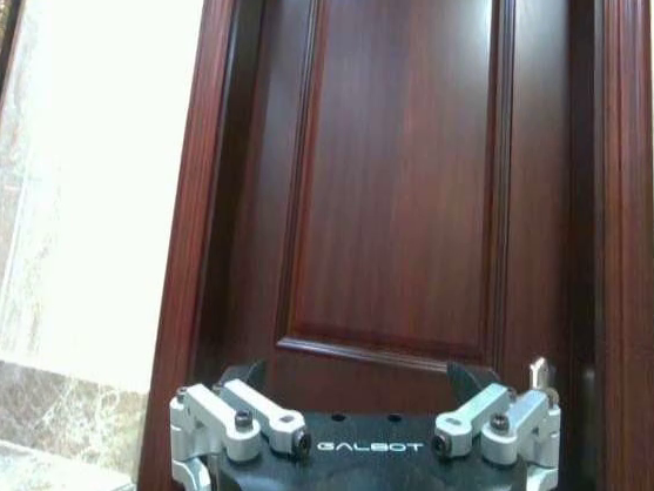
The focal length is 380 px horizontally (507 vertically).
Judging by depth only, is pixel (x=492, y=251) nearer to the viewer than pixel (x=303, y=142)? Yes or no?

yes

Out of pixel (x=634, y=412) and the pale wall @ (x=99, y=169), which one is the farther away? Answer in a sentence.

That's the pale wall @ (x=99, y=169).

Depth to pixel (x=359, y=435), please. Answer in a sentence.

The depth is 134 mm.

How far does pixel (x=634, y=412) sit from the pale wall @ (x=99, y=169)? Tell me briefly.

Somewhere around 1037 mm.

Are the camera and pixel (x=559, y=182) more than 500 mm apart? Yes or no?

yes

